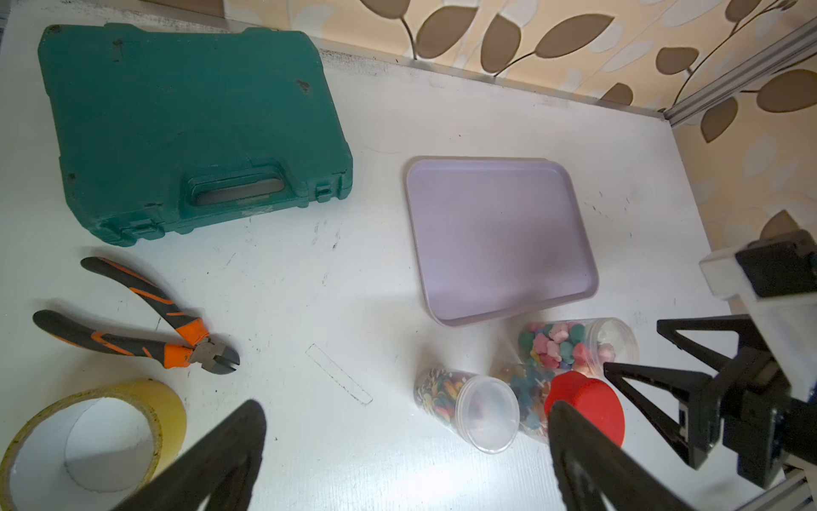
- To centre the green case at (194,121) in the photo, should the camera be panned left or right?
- Left.
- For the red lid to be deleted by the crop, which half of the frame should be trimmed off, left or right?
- Right.
